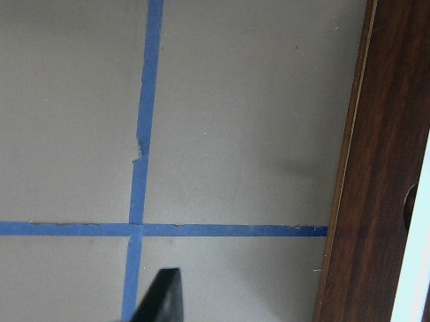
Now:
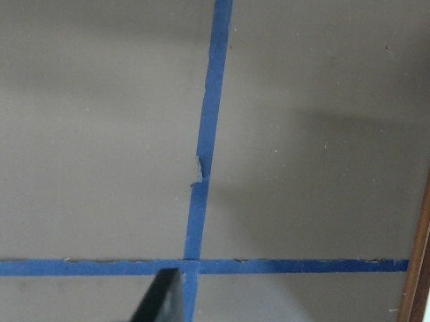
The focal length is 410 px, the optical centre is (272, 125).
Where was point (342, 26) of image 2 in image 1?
[257, 30]
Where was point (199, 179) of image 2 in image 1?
[140, 156]
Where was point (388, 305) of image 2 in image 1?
[312, 265]
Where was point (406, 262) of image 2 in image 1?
[325, 228]
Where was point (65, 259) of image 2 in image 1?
[29, 222]
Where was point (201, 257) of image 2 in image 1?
[144, 221]
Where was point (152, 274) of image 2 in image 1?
[102, 235]
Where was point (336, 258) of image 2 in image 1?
[263, 224]
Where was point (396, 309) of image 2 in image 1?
[319, 269]
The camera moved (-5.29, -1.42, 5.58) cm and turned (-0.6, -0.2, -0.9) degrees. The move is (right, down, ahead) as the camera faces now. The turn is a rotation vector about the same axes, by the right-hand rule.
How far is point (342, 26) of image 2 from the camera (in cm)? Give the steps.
Match in image 1: (257, 30)
Lens distortion: small
Corrected for the turn = (257, 30) rotated by (0.6, 0.2, 0.9) degrees = (260, 25)
Shift in x = 260 - 342 = -82 px
Pixels from centre = 260 - 272 = -12 px
Depth = (focal length × move right - pixels from centre × move ahead) / shift = (410 × (-5.29) - (-12) × 5.58) / (-82) = (-2168.9 - (-66.96)) / (-82) = -2101.94 / (-82) = 25.6 cm
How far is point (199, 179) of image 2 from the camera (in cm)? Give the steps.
Match in image 1: (140, 156)
Lens distortion: small
Corrected for the turn = (140, 156) rotated by (0.6, 0.2, 0.9) degrees = (141, 150)
Shift in x = 141 - 199 = -58 px
Pixels from centre = 141 - 272 = -131 px
Depth = (focal length × move right - pixels from centre × move ahead) / shift = (410 × (-5.29) - (-131) × 5.58) / (-58) = (-2168.9 - (-730.98)) / (-58) = -1437.92 / (-58) = 24.8 cm
